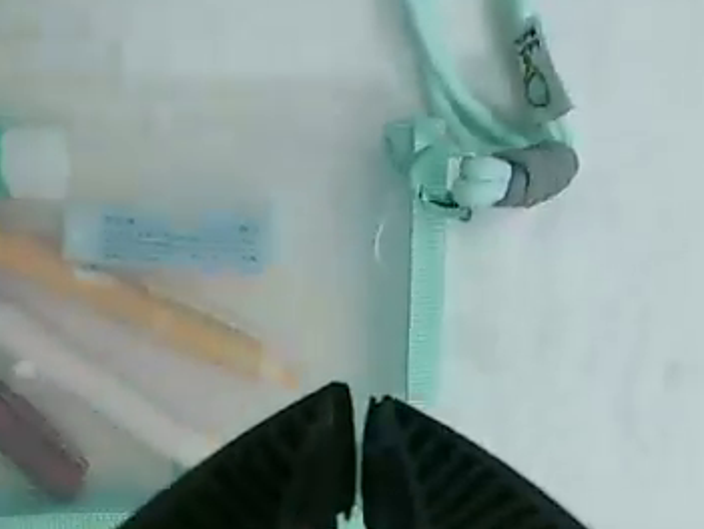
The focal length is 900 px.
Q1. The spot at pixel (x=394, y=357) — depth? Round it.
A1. ~28 cm

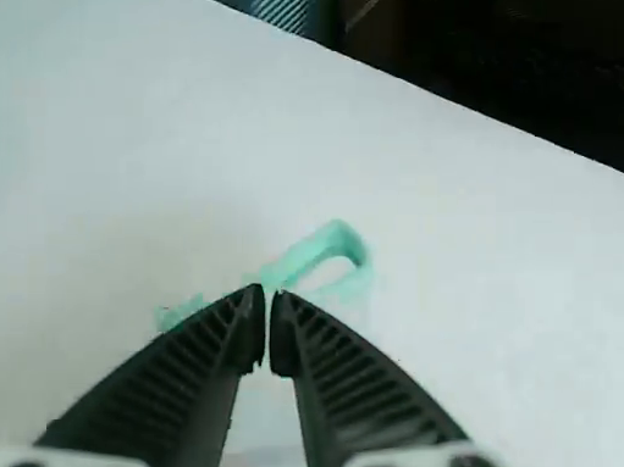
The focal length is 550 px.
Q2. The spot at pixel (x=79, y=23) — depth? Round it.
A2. ~53 cm

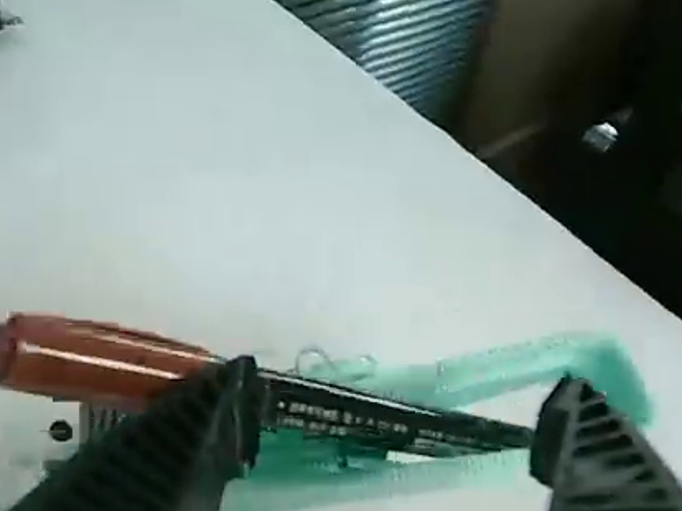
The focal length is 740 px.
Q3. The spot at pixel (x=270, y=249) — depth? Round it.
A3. ~43 cm

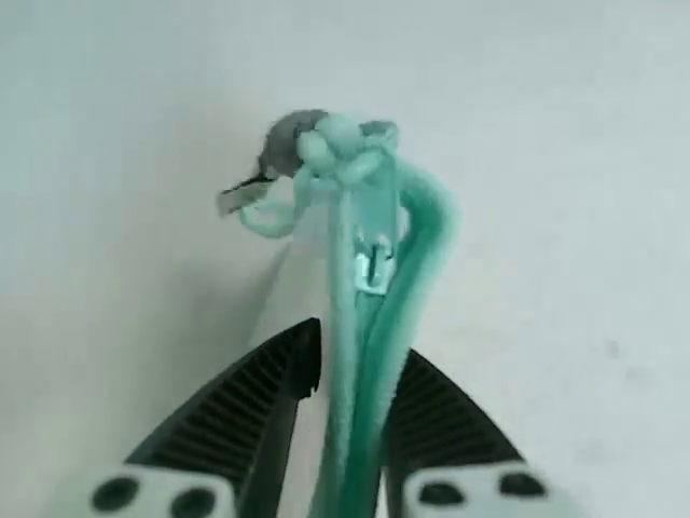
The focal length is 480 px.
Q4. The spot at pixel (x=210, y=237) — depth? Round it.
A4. ~30 cm

